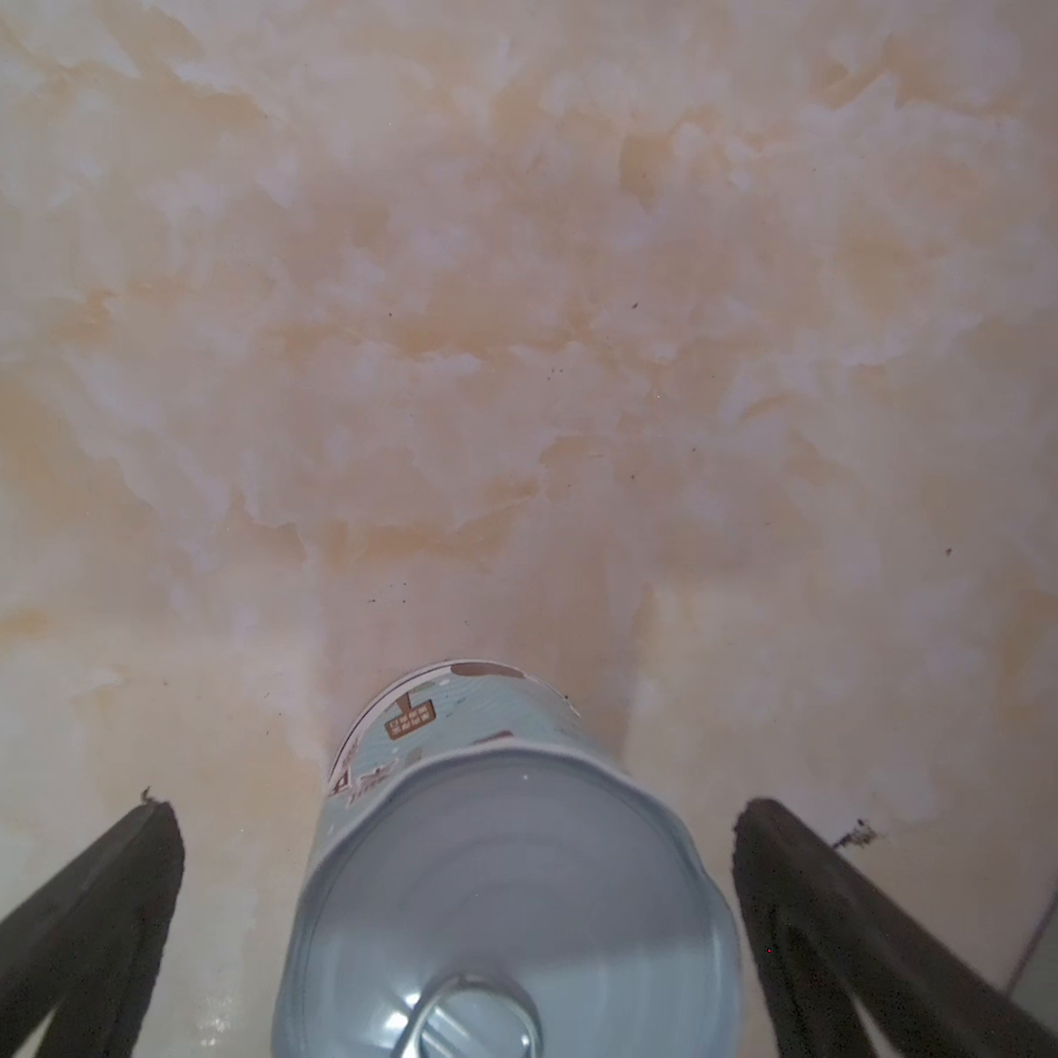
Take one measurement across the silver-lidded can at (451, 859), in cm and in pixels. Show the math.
Actual size ≈ 6.0 cm
Opposite edges: (309, 859), (699, 859)
Size in the image = 699 - 309 = 390 px
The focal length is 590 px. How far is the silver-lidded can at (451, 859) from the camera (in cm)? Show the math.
Distance = focal length * actual size / size in the image = 590 * 6.0 / 390 = 9.1 cm
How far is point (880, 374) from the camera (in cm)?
16.6
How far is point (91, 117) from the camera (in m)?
0.150
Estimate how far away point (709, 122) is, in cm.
16.4
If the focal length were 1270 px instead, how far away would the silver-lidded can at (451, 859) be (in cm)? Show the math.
Distance = focal length * actual size / size in the image = 1270 * 6.0 / 390 = 19.5 cm
